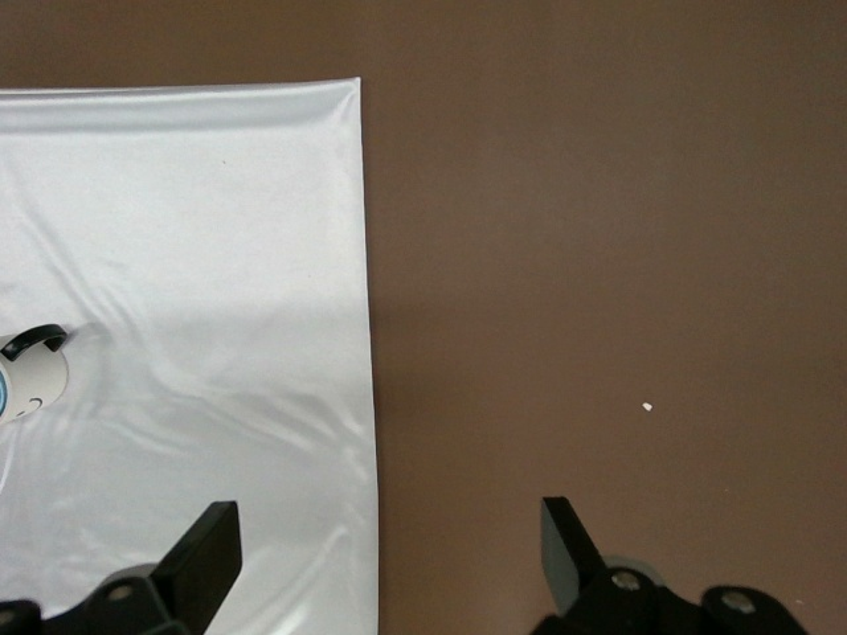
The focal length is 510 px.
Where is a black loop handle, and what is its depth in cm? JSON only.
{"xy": [50, 334], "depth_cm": 55.4}
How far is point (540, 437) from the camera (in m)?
0.571
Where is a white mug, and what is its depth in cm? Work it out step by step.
Location: (33, 364)
Opposite edges: (34, 328), (34, 410)
Apparent size = 410 − 328 = 82 px
Real size ≈ 8.8 cm
Distance = focal length × real size / apparent size = 510 × 8.8 / 82 = 54.7 cm
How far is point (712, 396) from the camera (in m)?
0.557
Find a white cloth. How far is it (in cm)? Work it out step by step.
Location: (183, 224)
Opposite edges: (68, 357), (369, 357)
Apparent size = 369 − 68 = 301 px
Real size ≈ 34.5 cm
Distance = focal length × real size / apparent size = 510 × 34.5 / 301 = 58.5 cm
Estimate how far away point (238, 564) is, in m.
0.150
